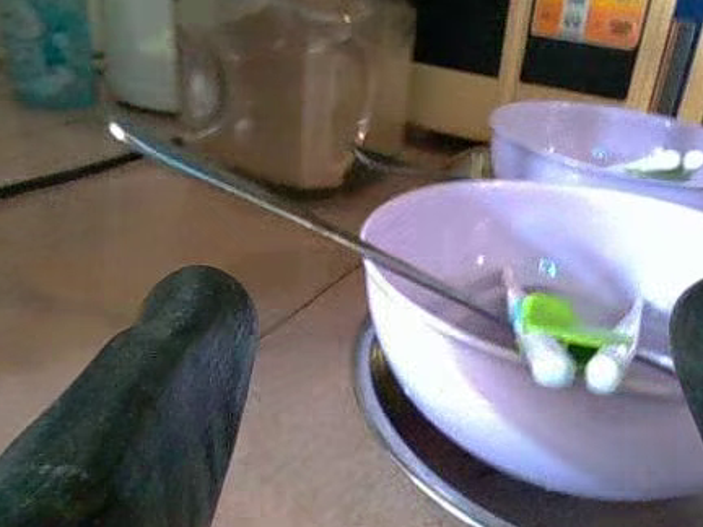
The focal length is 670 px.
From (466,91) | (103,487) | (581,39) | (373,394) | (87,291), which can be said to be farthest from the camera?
(466,91)

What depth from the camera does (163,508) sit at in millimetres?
71

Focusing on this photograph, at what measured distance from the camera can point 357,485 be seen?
0.193 metres

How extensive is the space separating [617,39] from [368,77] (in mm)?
157

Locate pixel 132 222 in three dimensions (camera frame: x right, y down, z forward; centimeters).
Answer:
(-11.2, -2.1, 35.2)

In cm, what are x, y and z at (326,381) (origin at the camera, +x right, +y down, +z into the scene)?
(-0.9, 4.3, 23.8)

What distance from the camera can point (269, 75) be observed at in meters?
0.354

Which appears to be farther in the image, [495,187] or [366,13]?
[366,13]

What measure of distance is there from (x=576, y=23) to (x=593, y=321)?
242 millimetres

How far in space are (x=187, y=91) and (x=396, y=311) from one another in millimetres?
264

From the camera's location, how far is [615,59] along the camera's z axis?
392 millimetres

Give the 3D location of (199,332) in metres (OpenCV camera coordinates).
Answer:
(-0.019, 0.009, 0.085)

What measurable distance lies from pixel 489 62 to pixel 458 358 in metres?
0.325

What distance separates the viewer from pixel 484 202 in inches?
9.66

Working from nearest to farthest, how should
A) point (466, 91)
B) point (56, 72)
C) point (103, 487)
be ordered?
1. point (103, 487)
2. point (466, 91)
3. point (56, 72)

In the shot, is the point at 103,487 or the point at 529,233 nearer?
the point at 103,487

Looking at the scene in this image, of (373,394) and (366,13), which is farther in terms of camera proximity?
(366,13)

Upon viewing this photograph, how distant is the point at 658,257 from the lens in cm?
23.7

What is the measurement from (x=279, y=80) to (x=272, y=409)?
195mm

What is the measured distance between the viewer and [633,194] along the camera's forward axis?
10.42 inches

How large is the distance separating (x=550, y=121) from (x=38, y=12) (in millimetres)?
361

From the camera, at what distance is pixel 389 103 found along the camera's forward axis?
1.301 ft

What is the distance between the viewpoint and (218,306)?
0.093 meters
